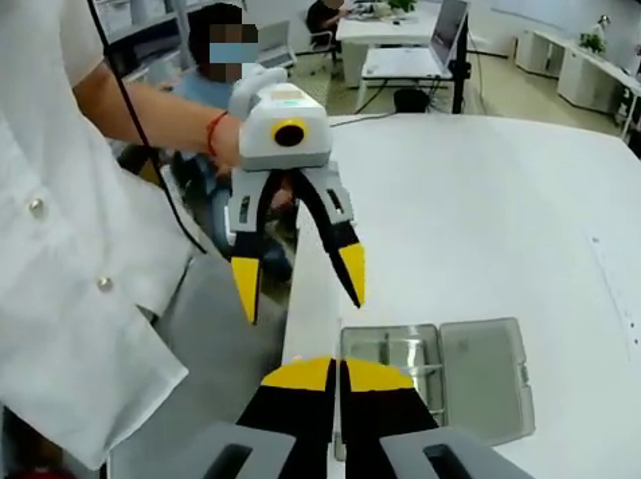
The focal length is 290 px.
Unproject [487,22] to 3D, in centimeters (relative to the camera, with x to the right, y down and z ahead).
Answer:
(265.8, -354.8, 298.7)

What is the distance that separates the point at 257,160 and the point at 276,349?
0.27 meters

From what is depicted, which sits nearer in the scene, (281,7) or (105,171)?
(105,171)

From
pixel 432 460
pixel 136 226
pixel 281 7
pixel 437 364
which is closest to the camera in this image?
pixel 432 460

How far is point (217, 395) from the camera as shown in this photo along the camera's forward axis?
278 mm

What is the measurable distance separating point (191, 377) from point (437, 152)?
2.078ft

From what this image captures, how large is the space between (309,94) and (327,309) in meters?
2.92

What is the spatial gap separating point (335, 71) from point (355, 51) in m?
0.94

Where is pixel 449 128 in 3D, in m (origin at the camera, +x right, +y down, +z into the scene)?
(0.340, -0.296, 0.657)

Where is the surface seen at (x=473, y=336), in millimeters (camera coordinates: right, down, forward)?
(190, 123, 304)

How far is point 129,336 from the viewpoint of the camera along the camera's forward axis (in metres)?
0.20

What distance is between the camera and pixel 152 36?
1.51 meters

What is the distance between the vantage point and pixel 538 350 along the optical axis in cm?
28.8

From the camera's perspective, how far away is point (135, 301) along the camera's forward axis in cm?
20.6

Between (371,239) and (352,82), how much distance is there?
108.78 inches

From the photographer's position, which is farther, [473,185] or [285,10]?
[285,10]

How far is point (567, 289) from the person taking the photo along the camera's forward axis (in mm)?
330

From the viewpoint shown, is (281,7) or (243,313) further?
(281,7)

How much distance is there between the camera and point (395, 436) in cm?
5.6

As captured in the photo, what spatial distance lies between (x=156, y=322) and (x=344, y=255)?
0.658 ft

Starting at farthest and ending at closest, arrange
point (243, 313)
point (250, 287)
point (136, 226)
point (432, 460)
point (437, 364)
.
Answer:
point (243, 313) → point (437, 364) → point (136, 226) → point (250, 287) → point (432, 460)

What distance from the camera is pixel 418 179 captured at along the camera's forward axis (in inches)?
21.33

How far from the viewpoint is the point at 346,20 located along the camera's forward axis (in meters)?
2.36
